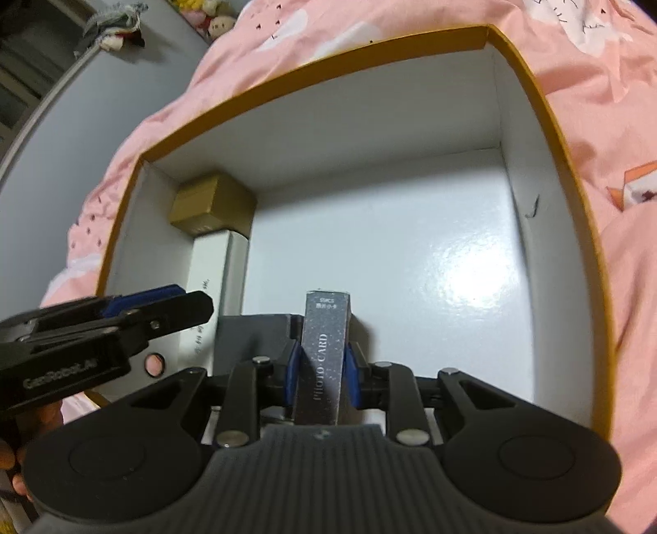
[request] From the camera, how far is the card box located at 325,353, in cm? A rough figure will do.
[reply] 14 cm.
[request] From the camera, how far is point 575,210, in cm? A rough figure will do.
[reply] 8 cm.
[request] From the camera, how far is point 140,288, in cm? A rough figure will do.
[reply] 23 cm.
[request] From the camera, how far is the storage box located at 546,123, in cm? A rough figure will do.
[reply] 9 cm.
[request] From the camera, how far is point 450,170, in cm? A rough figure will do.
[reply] 21 cm.
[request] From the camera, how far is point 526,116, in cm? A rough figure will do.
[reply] 11 cm.
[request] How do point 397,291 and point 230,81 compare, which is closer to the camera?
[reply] Point 397,291.
